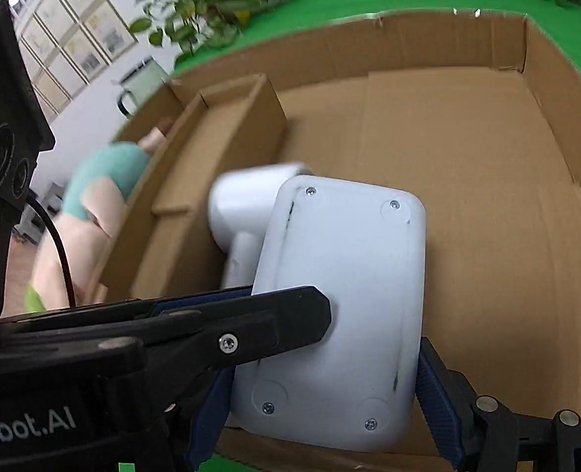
Let me know the depth of the point at (382, 305). Measure in inches. Answer: 4.2in
Estimate the distance between the camera and the point at (297, 185). Measure in inches. Answer: 5.3in
What's the z-distance of the point at (292, 196) from the camera (inches)? Answer: 5.2in
